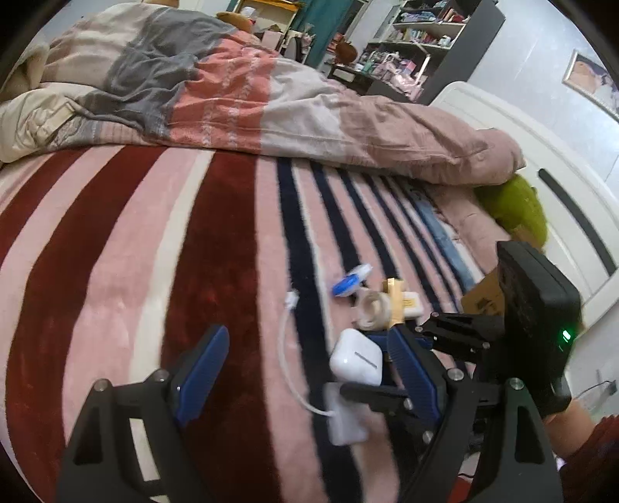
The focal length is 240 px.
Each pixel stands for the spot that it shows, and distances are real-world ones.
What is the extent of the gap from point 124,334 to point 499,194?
3.037 ft

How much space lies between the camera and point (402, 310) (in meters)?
0.225

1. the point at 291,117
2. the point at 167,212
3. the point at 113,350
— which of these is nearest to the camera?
the point at 113,350

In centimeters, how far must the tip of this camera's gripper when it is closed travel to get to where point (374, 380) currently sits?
7.5

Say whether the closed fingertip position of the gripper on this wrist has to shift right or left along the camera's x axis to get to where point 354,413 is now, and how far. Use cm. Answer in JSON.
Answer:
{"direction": "right", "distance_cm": 3.6}

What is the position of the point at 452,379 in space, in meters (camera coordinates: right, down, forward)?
(0.052, 0.043, 0.067)

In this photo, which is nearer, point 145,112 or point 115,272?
point 115,272

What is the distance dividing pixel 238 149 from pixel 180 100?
0.434ft

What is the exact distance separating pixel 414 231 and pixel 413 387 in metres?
0.406

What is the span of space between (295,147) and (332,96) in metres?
0.147

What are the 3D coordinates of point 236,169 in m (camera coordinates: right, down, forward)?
(-0.104, -0.132, 0.311)

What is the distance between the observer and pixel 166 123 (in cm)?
26.7

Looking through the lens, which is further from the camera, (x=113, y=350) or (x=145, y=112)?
(x=145, y=112)

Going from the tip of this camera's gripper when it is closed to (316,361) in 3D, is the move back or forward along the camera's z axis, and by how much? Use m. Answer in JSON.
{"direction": "forward", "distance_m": 0.051}

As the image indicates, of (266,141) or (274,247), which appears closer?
(274,247)

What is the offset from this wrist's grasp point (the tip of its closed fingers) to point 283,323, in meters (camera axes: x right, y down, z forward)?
(-0.020, 0.015, 0.057)

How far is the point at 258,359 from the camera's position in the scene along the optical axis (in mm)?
161

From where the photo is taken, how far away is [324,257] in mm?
268

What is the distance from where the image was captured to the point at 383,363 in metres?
0.207

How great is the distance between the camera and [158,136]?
268 millimetres

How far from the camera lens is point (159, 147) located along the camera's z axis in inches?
10.68

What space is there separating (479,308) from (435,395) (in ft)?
1.082

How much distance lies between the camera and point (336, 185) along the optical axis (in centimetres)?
41.5

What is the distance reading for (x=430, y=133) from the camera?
456 mm

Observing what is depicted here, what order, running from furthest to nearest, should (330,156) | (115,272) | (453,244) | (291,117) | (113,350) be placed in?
1. (453,244)
2. (330,156)
3. (291,117)
4. (115,272)
5. (113,350)

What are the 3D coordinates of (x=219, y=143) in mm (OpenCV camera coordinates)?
(-140, -186, 322)

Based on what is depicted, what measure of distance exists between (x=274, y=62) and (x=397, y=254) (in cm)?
41.5
